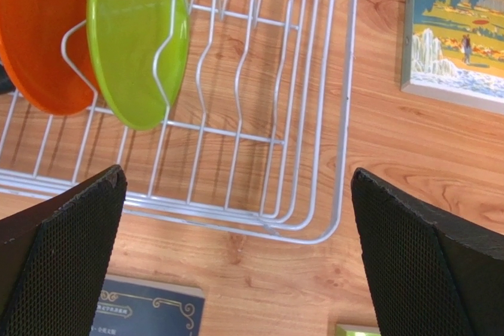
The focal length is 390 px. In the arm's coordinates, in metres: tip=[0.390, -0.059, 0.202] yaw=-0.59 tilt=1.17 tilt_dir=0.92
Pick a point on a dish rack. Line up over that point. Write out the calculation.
Dish rack: at (336, 89)
Going straight down, the gripper lands at: (206, 215)
Error right in the image ≈ 0.121 m
Error up in the image ≈ 0.122 m
Image right, in the arm's axes = (cos(yaw), sin(yaw)) = (cos(-0.59), sin(-0.59)) = (0.831, -0.556)
Image up, in the arm's axes = (-sin(yaw), cos(yaw)) = (0.556, 0.831)
Move = error right × image right + error up × image up = 0.121 × (0.831, -0.556) + 0.122 × (0.556, 0.831) = (0.168, 0.034) m
New position = tip + move = (0.390, -0.059) + (0.168, 0.034) = (0.558, -0.025) m
Length of the move = √(0.168² + 0.034²) = 0.171 m
Lined up before moving (within 0.02 m)? 0.171 ≥ 0.02, so no
